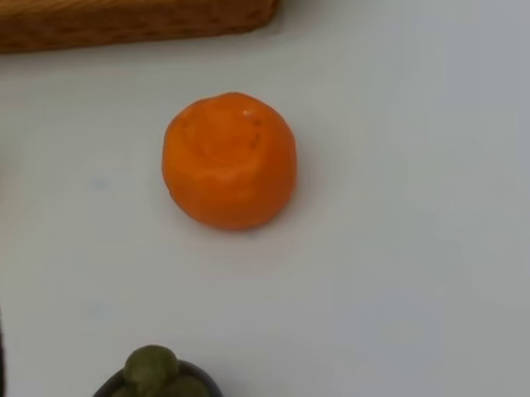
[request] How far apart are the fingertips and the orange?
[reply] 0.297 metres, roughly.
